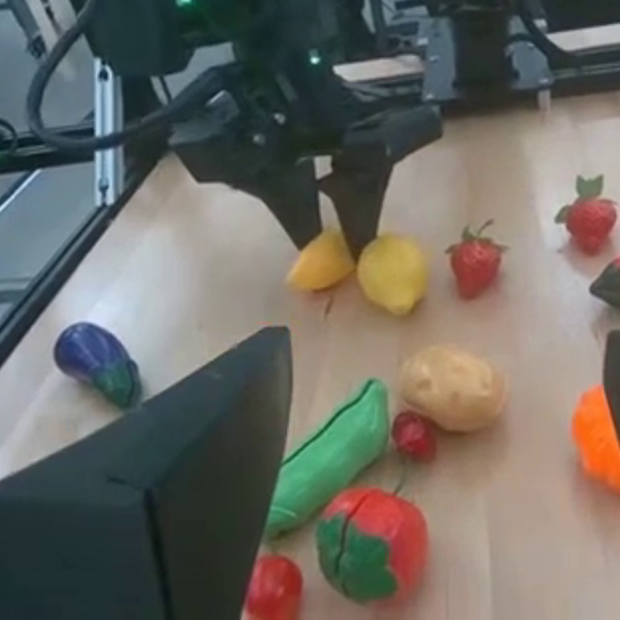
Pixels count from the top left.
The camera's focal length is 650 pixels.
Query: Should a centred tool travel towards or away from the right side of the frame to grab the purple eggplant?
Options: towards | away from
Result: away from
Query: Is the purple eggplant's center x pixel coordinate greater than the green pea pod's?
Options: yes | no
Result: no
